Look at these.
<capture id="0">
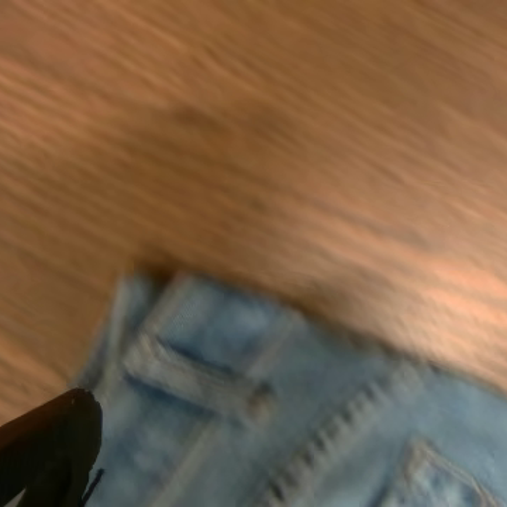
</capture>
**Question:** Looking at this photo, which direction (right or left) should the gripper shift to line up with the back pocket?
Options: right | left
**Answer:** right

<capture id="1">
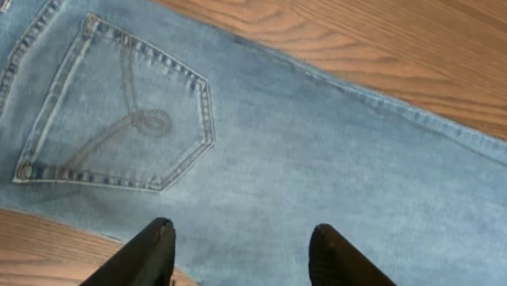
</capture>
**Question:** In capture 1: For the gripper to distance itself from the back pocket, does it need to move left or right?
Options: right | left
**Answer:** right

